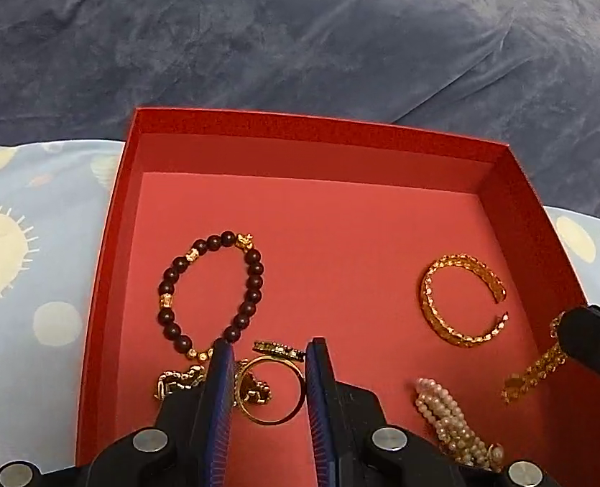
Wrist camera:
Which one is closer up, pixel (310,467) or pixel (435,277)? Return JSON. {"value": "pixel (310,467)"}
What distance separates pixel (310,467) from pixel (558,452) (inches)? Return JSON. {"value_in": 5.7}
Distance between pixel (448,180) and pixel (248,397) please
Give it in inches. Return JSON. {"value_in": 7.8}
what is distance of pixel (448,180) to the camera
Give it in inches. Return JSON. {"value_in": 11.6}
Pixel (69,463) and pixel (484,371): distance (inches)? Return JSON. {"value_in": 8.3}
